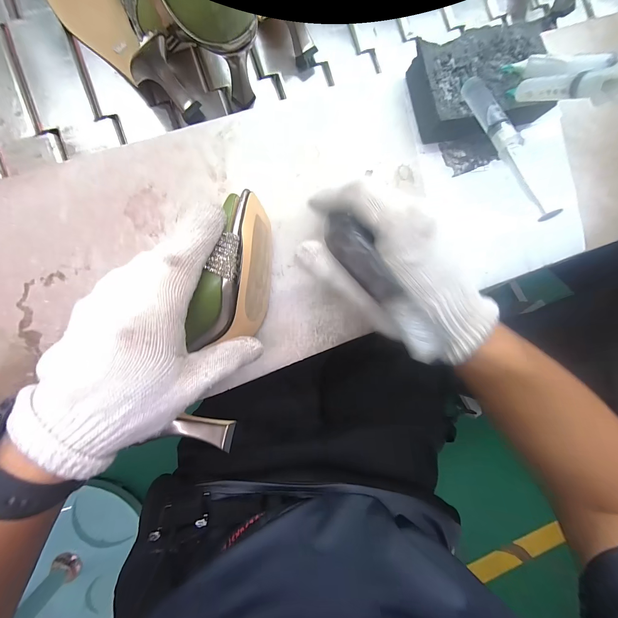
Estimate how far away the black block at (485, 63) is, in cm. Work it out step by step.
Edge pixels: (405, 77), (545, 52)
Actual span: about 14.5 cm
Apparent span = sqrt((545 - 405)^2 + (77 - 52)^2) = 142 px
Focal length: about 270 px
Distance = focal length * actual span / apparent span = 270 * 14.5 / 142 = 27.6 cm
